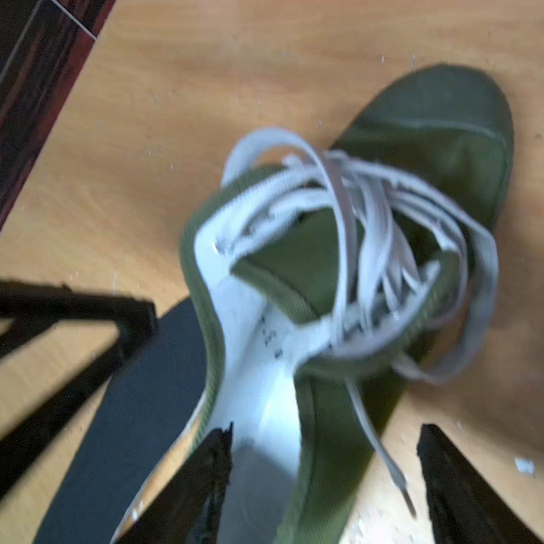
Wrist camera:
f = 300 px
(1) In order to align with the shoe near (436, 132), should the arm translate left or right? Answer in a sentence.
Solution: To line up with the shoe near (436, 132), the gripper must shift right.
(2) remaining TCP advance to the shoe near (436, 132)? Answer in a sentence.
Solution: Depth-wise, along the approach, the shoe near (436, 132) lies in front of the fingers by 0.114 meters.
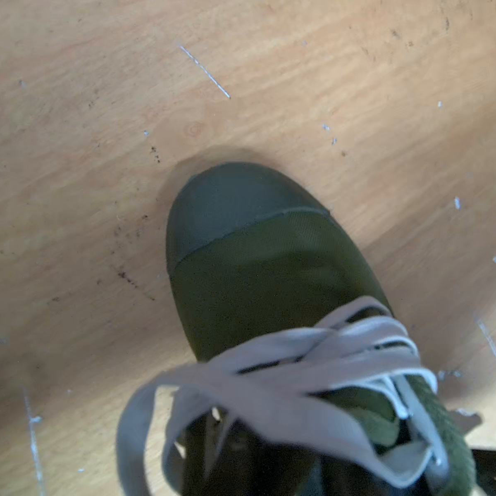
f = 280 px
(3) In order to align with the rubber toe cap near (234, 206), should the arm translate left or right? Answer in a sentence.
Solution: To line up with the rubber toe cap near (234, 206), the gripper must shift left.
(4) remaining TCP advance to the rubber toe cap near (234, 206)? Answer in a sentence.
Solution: Depth-wise, along the approach, the rubber toe cap near (234, 206) lies in front of the fingers by 0.090 meters.
